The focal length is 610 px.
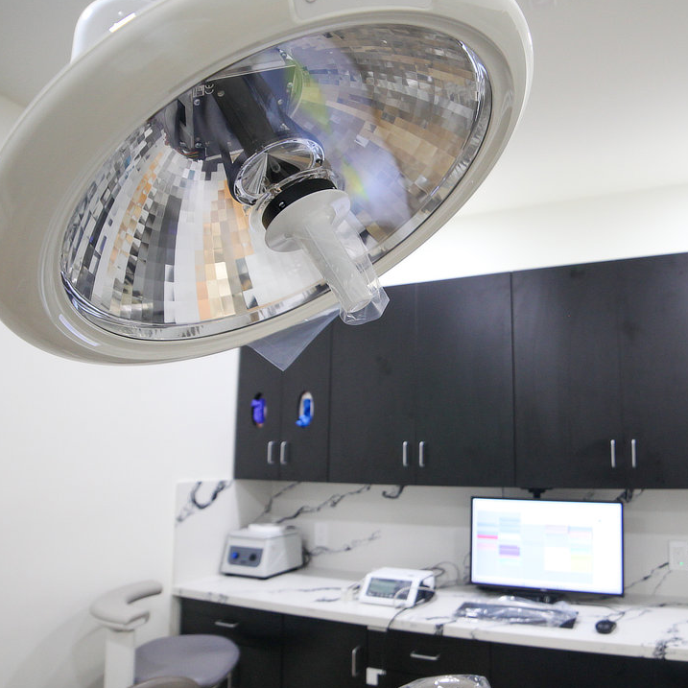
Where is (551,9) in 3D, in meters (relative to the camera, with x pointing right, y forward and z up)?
(0.59, 1.72, 0.94)

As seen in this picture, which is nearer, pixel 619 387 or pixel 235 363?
pixel 619 387

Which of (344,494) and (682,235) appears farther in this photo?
(344,494)

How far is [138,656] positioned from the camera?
7.32 ft

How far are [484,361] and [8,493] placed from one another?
6.09 feet

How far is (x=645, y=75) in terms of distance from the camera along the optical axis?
1.97 m

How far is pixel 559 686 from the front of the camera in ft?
6.35

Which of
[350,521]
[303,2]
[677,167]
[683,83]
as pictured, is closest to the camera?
[303,2]

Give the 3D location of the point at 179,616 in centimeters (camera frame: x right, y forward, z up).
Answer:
(-73, 275, -122)

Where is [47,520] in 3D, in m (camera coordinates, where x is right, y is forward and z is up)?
(-1.08, 2.30, -0.65)

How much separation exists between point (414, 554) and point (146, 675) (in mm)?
1297

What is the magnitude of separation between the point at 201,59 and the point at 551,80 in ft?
6.66

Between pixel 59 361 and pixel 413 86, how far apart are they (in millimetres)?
2341

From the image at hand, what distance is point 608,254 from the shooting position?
2.77 metres

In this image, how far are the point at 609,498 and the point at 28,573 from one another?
2.26 m

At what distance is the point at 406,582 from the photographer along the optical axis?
94.9 inches

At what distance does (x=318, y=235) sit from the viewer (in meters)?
0.51

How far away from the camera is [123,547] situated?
2559 mm

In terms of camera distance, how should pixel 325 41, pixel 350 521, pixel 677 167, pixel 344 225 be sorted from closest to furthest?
pixel 325 41
pixel 344 225
pixel 677 167
pixel 350 521

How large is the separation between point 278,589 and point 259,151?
2.49m

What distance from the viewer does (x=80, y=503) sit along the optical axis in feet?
7.92

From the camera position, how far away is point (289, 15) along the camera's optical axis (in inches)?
12.4

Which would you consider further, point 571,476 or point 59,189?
point 571,476
